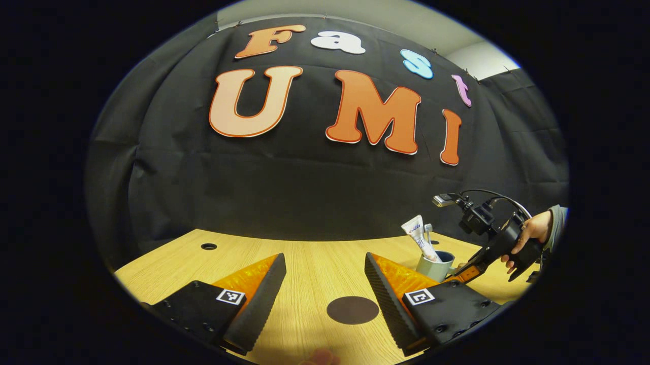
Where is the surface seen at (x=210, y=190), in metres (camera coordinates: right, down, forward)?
(-0.381, 0.014, 0.444)

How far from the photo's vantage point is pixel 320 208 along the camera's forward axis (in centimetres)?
54.3

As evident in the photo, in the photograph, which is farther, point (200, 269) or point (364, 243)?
point (364, 243)

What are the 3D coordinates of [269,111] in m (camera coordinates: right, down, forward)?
(-0.170, -0.261, 0.422)

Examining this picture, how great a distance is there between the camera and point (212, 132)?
399 mm

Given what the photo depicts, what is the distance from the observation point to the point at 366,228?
2.001 ft

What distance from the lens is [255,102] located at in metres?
0.41

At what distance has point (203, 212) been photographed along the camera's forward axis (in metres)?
0.46

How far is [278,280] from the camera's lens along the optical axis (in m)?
0.11

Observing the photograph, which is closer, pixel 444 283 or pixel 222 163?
pixel 444 283

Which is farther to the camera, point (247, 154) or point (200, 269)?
point (247, 154)

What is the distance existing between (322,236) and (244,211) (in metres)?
0.30

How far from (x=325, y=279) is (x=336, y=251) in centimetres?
17.3

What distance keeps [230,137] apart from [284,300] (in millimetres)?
517

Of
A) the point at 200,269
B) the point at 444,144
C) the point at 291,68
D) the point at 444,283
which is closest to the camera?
the point at 444,283

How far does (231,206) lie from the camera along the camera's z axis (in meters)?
0.47

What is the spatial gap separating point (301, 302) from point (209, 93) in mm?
742

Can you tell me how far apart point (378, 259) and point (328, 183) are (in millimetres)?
415

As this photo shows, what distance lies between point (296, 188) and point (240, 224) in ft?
0.83

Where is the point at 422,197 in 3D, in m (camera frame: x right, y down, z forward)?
(0.426, 0.051, 0.628)

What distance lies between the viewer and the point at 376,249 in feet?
1.79

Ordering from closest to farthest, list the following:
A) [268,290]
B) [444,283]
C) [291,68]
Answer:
[444,283]
[268,290]
[291,68]

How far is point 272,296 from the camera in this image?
0.09 meters
